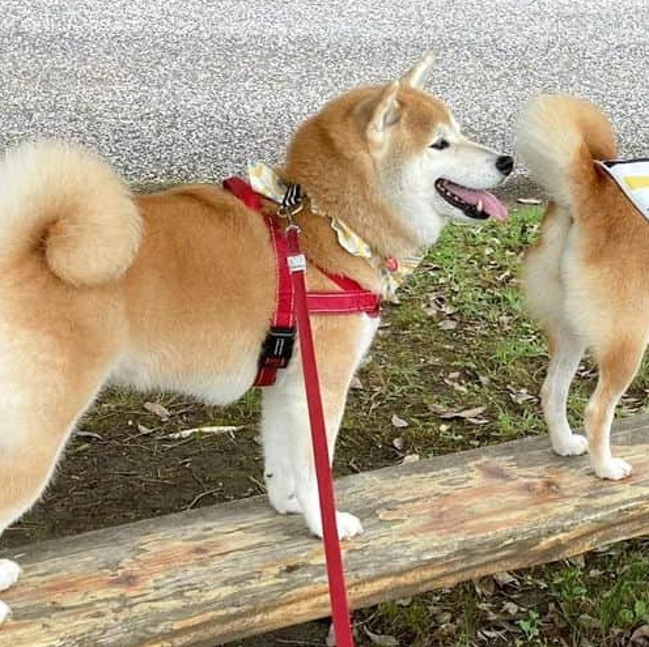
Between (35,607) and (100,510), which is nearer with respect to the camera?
(35,607)

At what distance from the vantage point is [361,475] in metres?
3.68

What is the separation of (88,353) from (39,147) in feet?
1.41

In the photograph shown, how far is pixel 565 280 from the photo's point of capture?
3731mm

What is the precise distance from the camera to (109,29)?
941 centimetres

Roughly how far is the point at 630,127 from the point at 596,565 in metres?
4.23

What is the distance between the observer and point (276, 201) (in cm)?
331

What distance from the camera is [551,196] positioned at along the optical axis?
3766 millimetres

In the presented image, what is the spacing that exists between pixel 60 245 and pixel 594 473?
165 centimetres

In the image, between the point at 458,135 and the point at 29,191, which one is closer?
the point at 29,191

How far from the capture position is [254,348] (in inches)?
128

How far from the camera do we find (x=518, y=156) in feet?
12.8

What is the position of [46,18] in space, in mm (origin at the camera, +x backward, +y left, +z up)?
(-9541, 1835, 2018)

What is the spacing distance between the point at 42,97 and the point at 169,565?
205 inches

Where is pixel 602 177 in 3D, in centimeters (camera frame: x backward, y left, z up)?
(-368, -74, 39)

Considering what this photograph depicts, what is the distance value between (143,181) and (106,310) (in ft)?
12.3

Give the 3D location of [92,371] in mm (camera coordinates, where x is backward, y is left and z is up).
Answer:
(-2958, 481, -102)

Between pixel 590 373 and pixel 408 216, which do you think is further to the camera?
pixel 590 373

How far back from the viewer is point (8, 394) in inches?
111

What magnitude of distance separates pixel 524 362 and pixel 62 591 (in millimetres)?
2826

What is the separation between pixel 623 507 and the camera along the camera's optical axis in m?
3.59

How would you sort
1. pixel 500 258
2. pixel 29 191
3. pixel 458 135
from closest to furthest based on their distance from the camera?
pixel 29 191
pixel 458 135
pixel 500 258

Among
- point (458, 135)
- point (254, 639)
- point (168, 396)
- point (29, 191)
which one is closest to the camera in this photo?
point (29, 191)
